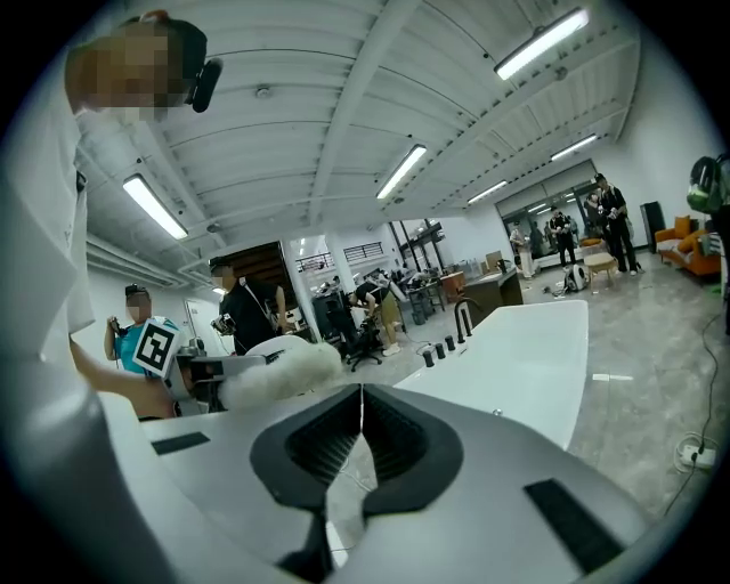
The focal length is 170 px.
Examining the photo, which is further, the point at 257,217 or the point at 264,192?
the point at 257,217

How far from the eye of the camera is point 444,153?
6.843ft

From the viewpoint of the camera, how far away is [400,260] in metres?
4.543

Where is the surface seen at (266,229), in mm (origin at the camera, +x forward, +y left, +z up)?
(2656, 1719, 1213)

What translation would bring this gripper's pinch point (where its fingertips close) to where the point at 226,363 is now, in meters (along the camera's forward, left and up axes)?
(0.076, 0.174, -0.031)

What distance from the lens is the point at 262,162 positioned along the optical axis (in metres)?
1.449

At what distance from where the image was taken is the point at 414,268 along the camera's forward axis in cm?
452.6

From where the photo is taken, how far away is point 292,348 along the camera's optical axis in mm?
234

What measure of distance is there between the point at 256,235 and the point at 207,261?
99.8 centimetres

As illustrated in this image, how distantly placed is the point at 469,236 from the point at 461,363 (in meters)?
4.608

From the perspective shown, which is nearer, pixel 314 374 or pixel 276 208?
pixel 314 374

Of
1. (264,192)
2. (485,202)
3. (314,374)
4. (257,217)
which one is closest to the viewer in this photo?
(314,374)

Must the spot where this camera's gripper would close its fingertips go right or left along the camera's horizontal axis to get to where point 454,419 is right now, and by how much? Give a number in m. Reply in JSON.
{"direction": "right", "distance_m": 0.045}

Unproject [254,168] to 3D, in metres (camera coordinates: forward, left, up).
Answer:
(1.471, 1.238, 1.477)

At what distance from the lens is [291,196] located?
224.8 centimetres

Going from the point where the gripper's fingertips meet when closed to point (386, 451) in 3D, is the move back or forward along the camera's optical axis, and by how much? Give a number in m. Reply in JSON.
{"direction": "back", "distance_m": 0.031}

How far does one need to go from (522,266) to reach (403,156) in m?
3.900

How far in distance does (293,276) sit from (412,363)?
2726 millimetres

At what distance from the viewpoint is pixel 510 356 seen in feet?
3.512

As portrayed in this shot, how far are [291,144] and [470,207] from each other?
15.586 feet

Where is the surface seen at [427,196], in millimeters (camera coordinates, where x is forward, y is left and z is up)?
(3598, -1472, 2425)

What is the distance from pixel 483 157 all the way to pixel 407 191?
1.650 metres

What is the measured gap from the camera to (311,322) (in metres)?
3.309

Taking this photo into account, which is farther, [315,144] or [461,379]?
[315,144]

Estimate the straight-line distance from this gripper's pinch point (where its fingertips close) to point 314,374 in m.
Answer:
0.140

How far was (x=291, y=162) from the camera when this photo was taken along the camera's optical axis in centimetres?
163.2

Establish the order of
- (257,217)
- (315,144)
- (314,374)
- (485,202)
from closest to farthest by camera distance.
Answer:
(314,374), (315,144), (257,217), (485,202)
